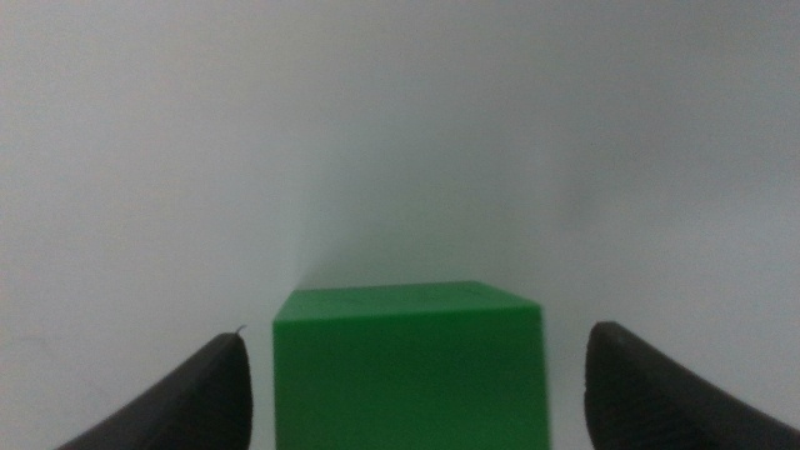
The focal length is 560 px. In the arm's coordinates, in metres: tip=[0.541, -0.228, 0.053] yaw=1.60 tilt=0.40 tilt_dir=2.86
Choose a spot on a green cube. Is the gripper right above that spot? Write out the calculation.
Green cube: pixel (413, 366)
Where the gripper would land: (423, 363)
Gap right in the image ~ -0.003 m
Gap up in the image ~ 0.001 m
Image right, in the arm's axes = (cos(yaw), sin(yaw)) = (cos(1.60), sin(1.60)) = (-0.029, 1.000)
Image up, in the arm's axes = (-sin(yaw), cos(yaw)) = (-1.000, -0.029)
Move = gap right * image right + gap up * image up = -0.003 * (-0.029, 1.000) + 0.001 * (-1.000, -0.029) = (-0.001, -0.003) m
Goal = tip + move = (0.541, -0.228) + (-0.001, -0.003) = (0.540, -0.231) m
Distance to move = sqrt((-0.001)**2 + (-0.003)**2) = 0.003 m
Lined up (within 0.02 m)? 0.003 < 0.02, so yes
